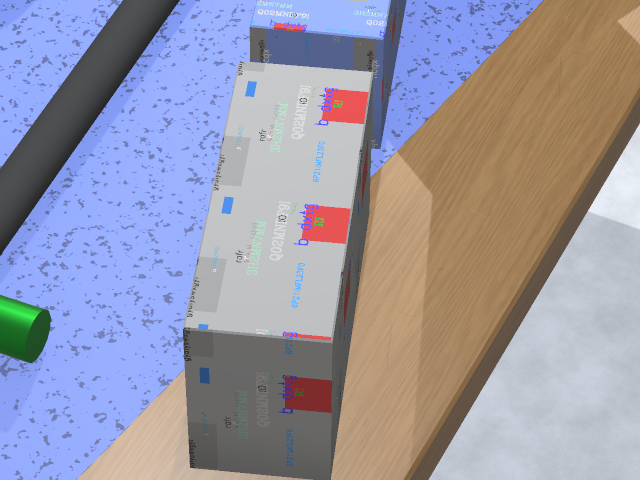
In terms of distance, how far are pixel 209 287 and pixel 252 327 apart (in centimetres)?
3.0

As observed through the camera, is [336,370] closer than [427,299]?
Yes

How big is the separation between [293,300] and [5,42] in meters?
0.332

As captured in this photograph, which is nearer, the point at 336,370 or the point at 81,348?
the point at 336,370

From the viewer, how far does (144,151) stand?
1.271 meters

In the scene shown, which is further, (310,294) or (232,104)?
(232,104)

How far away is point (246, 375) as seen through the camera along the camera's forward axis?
1075mm

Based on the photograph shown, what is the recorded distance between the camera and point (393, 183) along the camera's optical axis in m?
1.256

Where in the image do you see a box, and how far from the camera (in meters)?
[279,272], 1.080 meters

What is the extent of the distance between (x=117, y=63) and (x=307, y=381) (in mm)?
281

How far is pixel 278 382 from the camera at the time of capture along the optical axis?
1.075 m

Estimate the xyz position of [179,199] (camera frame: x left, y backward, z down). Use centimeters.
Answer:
(7.1, -124.7, -2.0)

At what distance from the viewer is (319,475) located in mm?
1119

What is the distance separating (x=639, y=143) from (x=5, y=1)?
922mm

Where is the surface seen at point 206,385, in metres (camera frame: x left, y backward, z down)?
(0.050, -1.083, 0.064)

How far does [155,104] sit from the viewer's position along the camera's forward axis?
50.99 inches

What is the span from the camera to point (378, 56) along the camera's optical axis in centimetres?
122.5

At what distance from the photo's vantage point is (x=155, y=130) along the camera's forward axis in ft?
4.204
